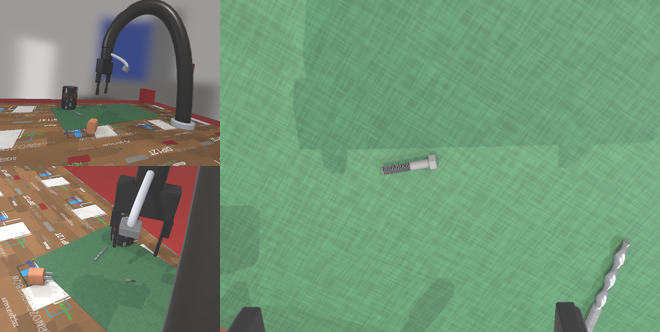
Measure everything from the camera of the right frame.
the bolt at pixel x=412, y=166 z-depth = 222 mm
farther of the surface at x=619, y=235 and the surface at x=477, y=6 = the surface at x=619, y=235
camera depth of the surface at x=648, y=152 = 223 mm
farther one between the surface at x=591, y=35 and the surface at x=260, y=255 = the surface at x=260, y=255
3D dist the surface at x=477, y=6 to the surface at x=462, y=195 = 86 mm
